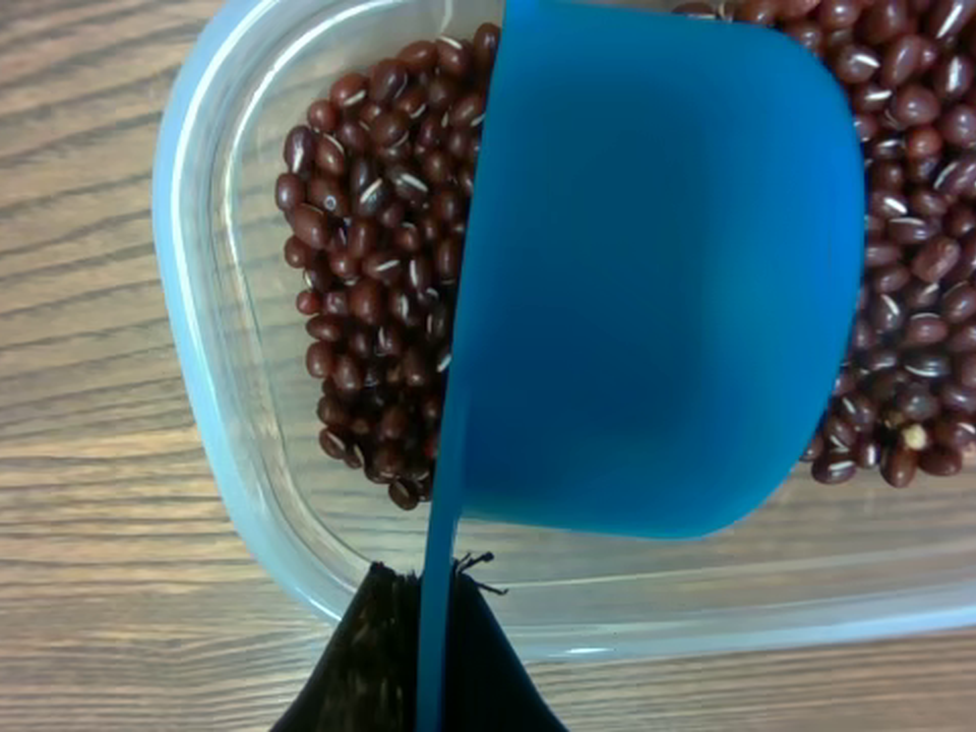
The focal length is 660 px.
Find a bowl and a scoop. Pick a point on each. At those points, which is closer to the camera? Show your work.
Bowl: pixel (859, 560), depth ≈ 18.9 cm
Scoop: pixel (665, 242), depth ≈ 9.6 cm
Depths: 9.6 < 18.9
Answer: scoop
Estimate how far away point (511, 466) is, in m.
0.102
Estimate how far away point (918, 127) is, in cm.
11.0
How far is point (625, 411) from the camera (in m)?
0.099
